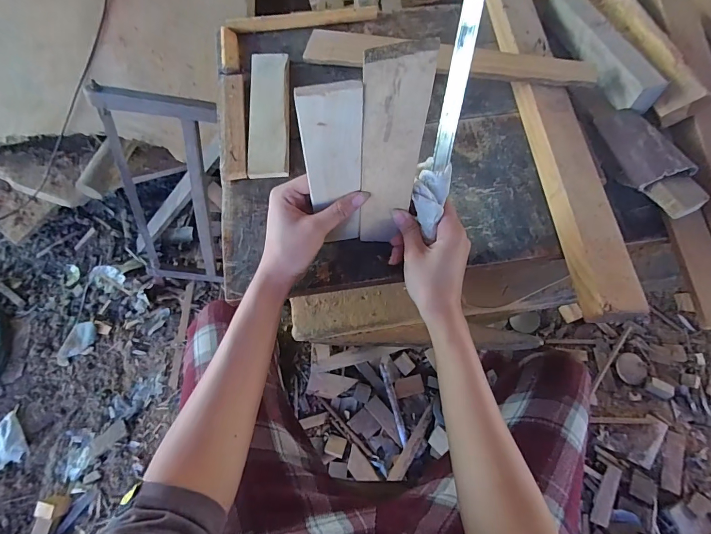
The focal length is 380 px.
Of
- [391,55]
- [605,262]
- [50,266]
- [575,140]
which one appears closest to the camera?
[391,55]

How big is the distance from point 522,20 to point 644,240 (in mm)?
328

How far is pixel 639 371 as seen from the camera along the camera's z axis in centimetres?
105.8

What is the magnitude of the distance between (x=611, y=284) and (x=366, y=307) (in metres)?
0.273

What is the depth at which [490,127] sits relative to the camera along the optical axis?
0.490 meters

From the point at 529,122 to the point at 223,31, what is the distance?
1.445 feet

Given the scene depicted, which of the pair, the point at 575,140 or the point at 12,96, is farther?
the point at 12,96

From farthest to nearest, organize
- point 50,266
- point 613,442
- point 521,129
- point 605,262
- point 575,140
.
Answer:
point 50,266 > point 613,442 > point 521,129 > point 575,140 > point 605,262

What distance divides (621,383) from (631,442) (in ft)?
0.492

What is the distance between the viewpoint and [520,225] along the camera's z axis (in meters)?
0.438

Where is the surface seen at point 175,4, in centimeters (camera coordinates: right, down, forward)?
(-48.0, -70.0, 100.9)

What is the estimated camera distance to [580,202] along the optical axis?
0.404 metres

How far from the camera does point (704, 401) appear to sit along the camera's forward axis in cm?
102.4

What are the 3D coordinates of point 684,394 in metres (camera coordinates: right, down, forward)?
(0.900, 0.350, 1.033)

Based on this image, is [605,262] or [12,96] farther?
[12,96]

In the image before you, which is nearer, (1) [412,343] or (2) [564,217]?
(2) [564,217]

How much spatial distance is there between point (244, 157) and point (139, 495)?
0.357m

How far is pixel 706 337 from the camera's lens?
1112 millimetres

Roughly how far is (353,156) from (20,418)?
4.041 ft

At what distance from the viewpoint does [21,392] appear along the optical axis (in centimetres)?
103.5

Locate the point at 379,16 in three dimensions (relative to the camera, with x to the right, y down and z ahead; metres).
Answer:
(0.035, -0.375, 0.566)

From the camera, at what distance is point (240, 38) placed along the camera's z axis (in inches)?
21.27

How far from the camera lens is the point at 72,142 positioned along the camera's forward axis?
122.5 cm
